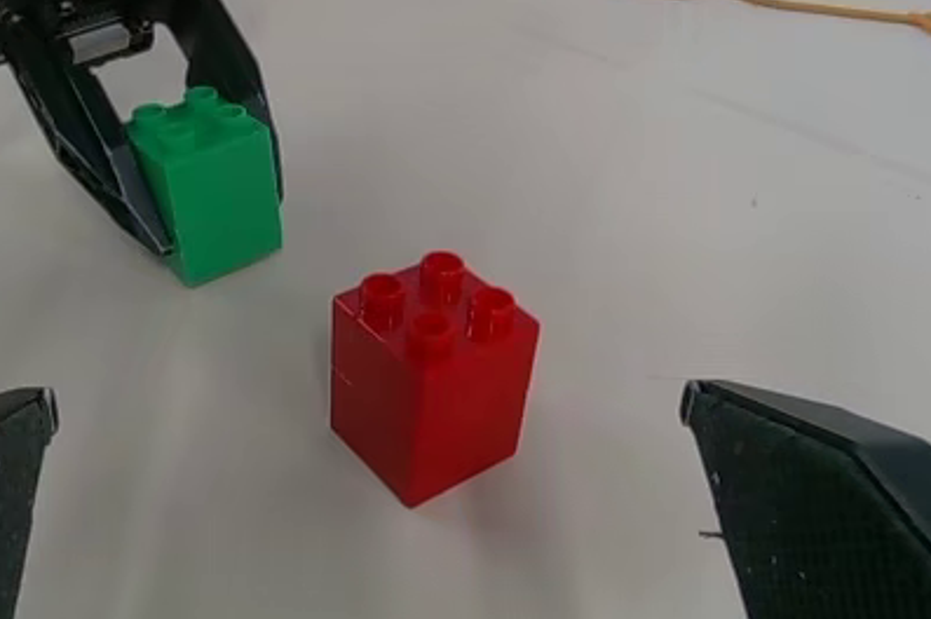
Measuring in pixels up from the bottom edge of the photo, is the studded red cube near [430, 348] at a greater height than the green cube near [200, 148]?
no
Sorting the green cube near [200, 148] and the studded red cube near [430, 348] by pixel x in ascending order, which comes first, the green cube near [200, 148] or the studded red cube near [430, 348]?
the green cube
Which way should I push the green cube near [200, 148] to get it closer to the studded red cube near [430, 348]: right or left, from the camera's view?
right
